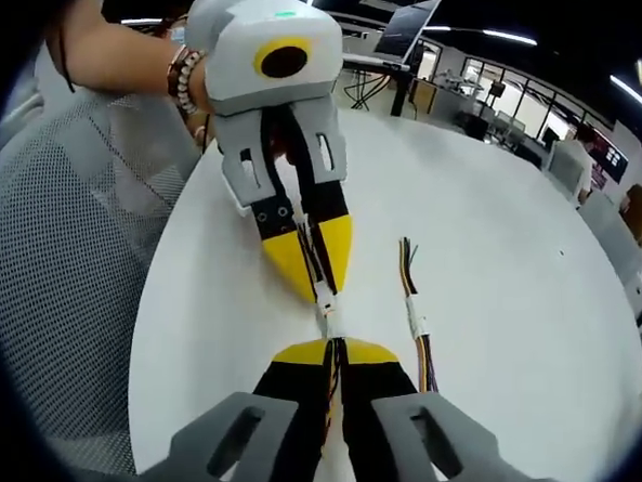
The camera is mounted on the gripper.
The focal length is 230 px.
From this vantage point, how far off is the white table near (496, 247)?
8.8 inches
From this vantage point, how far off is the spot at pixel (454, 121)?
147.7 inches
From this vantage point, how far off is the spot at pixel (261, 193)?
5.1 inches
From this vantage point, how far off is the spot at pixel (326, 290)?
5.8 inches
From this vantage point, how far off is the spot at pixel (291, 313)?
6.0 inches
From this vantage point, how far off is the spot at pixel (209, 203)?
8.5 inches
